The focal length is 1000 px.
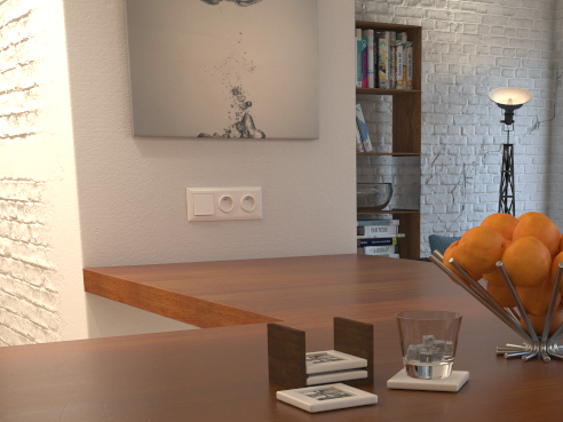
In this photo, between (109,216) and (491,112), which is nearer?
(109,216)

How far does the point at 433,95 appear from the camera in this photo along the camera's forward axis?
783 centimetres

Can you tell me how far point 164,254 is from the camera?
10.9 feet

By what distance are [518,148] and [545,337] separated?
692 cm

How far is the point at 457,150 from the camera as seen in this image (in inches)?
313

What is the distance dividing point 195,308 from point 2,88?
5.97 feet

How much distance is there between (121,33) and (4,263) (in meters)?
1.32

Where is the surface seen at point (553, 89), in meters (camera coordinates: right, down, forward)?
(2.22, -0.98, 8.36)

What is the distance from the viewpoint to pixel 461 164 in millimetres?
7977

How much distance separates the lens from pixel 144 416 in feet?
3.90

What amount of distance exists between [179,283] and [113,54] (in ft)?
2.84

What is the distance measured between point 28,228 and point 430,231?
181 inches

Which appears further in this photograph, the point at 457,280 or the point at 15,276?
the point at 15,276

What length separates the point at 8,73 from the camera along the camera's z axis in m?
3.81

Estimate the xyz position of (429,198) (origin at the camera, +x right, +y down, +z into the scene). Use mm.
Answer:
(1145, -99, 7846)

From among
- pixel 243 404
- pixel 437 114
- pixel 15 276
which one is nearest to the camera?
pixel 243 404

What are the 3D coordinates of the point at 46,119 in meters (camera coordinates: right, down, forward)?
(-0.75, -0.28, 3.42)

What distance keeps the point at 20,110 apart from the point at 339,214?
116 cm

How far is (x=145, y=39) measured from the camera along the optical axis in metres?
3.26

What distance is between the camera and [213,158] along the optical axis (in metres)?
3.39

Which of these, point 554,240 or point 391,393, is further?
point 554,240

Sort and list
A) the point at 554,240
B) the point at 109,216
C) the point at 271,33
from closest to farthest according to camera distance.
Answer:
the point at 554,240 → the point at 109,216 → the point at 271,33

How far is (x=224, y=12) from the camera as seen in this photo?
11.1 ft
